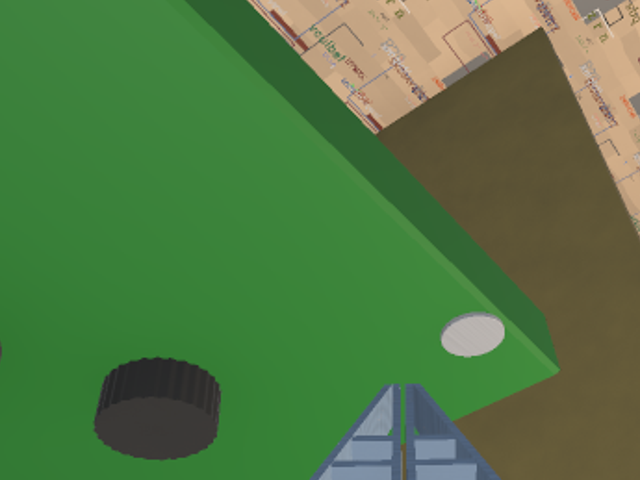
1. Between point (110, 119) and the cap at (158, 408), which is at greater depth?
the cap at (158, 408)
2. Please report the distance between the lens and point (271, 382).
about 25 cm
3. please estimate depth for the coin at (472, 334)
about 23 cm
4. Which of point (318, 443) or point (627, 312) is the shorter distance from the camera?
point (318, 443)
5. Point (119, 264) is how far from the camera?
about 21 cm
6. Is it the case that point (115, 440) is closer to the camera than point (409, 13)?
yes
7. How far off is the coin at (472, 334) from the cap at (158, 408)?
about 10 cm
